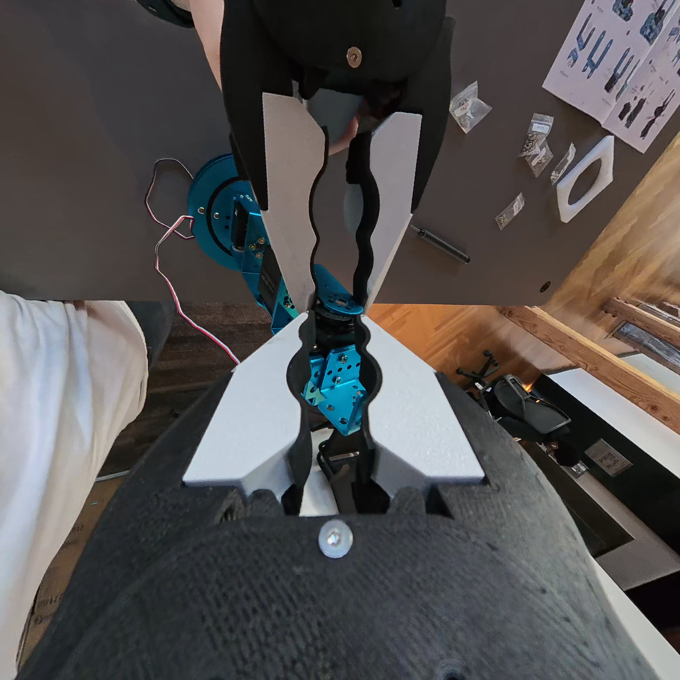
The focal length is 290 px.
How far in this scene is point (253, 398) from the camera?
0.09 m

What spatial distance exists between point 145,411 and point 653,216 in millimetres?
5026

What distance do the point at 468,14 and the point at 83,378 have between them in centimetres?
61.7

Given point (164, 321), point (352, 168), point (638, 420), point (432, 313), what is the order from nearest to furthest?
point (352, 168) → point (164, 321) → point (432, 313) → point (638, 420)

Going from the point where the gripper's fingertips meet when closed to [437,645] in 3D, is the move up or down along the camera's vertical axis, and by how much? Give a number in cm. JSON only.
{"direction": "down", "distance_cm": 5.5}

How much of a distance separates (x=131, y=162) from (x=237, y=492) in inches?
14.77

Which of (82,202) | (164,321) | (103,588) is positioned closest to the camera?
(103,588)

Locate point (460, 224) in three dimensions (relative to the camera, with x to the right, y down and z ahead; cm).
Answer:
(22.8, -21.9, 53.9)

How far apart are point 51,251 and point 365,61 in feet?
1.27

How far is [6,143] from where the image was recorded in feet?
0.84

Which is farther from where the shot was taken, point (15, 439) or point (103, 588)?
point (15, 439)

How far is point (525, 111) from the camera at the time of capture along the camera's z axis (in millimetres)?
450

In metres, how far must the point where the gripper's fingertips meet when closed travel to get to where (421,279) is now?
0.48

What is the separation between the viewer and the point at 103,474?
203.2 centimetres

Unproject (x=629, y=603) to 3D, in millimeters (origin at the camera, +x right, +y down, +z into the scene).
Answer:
(2216, 2018, 2184)

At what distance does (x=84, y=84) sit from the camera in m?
0.25

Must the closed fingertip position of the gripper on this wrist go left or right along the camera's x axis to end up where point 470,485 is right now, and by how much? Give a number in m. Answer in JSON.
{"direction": "right", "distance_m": 0.030}

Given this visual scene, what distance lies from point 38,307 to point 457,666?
0.46m

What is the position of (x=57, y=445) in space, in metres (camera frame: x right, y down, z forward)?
(-0.255, 0.096, 0.258)

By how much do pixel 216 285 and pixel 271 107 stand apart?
13.54 inches

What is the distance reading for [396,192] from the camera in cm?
13.8

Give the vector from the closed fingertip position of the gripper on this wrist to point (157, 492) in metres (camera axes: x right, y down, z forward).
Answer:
(-0.037, 0.046, -0.092)

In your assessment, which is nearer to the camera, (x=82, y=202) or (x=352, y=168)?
(x=352, y=168)

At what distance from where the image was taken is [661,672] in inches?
73.86

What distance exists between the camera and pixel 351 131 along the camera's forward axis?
0.481 feet

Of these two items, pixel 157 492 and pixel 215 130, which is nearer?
pixel 157 492

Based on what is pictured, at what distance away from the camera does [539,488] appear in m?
0.06
